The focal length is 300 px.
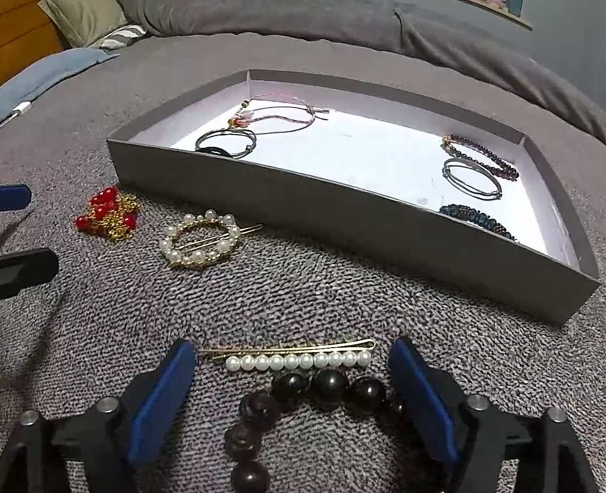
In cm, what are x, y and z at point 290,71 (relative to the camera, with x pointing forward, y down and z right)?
(26.8, -17.6, -1.1)

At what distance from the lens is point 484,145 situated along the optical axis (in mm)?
237

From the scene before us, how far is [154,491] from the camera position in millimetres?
77

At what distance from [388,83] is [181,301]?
1.335 ft

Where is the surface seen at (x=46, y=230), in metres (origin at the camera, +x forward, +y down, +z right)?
(0.145, -0.014, -0.167)

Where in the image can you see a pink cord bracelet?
(279, 111)

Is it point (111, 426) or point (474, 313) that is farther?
point (474, 313)

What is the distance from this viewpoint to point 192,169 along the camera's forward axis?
140 mm

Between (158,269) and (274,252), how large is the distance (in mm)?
55

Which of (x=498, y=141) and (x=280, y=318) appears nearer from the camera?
(x=280, y=318)

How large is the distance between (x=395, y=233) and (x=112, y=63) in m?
0.88

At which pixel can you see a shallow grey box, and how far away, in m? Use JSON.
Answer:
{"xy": [342, 219], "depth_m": 0.128}

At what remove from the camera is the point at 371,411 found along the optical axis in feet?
0.33

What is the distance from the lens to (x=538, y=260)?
0.10m

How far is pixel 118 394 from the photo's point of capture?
0.10 m

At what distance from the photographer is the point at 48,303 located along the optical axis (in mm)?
119

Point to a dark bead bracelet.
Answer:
(323, 464)

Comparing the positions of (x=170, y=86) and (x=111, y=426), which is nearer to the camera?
(x=111, y=426)

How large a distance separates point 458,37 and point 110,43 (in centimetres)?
112.2

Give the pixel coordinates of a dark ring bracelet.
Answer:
(227, 143)

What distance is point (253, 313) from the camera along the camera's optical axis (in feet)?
0.38

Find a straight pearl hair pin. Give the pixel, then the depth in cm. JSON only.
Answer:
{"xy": [298, 361], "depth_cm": 10.6}
